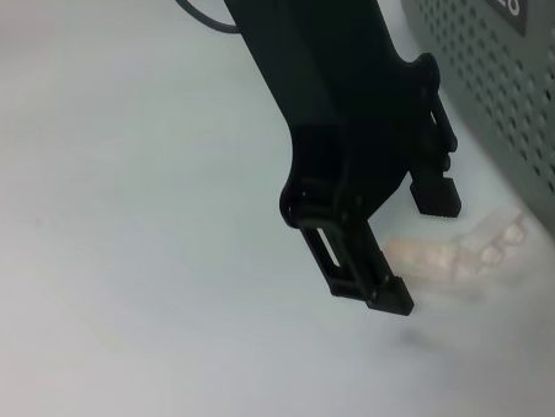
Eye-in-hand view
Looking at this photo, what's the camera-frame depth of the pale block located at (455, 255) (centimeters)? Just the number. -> 33.2
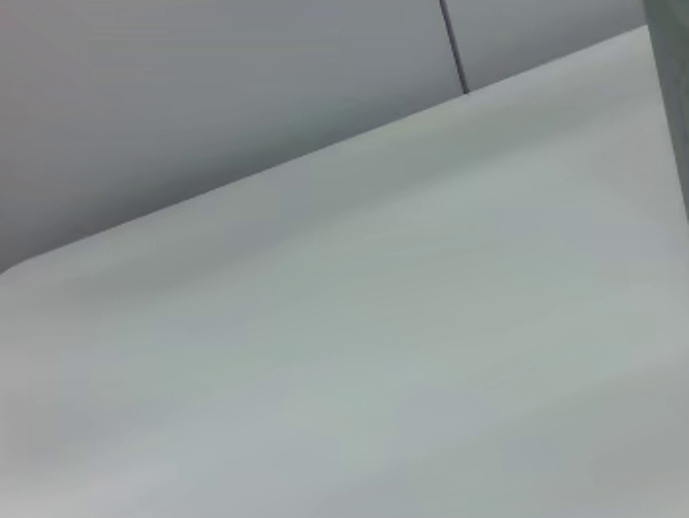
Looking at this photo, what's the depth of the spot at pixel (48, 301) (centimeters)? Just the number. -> 69.6
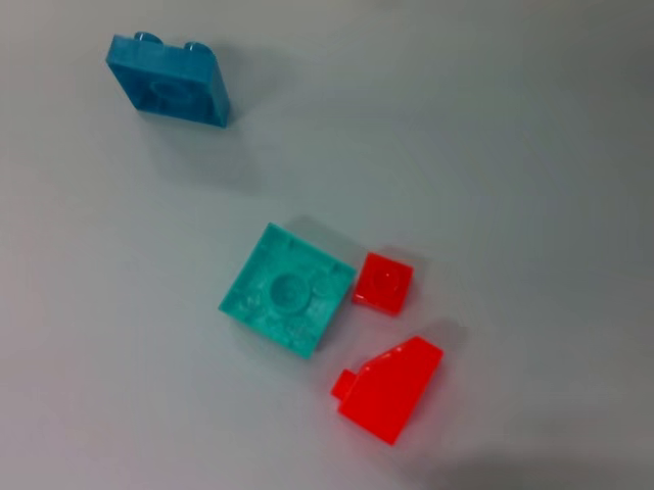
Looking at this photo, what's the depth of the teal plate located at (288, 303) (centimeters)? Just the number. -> 19.3
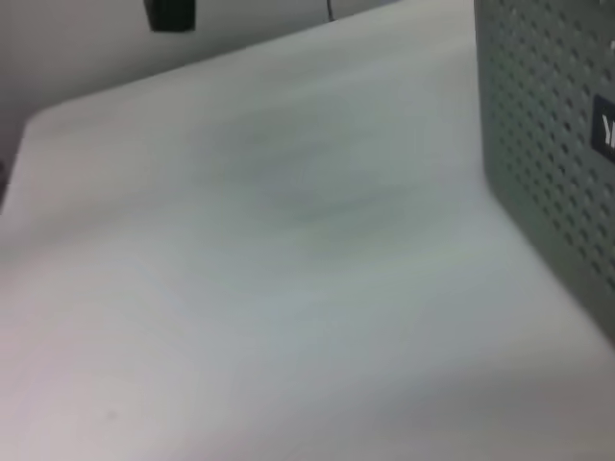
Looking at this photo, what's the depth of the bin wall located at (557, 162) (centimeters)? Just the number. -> 24.0
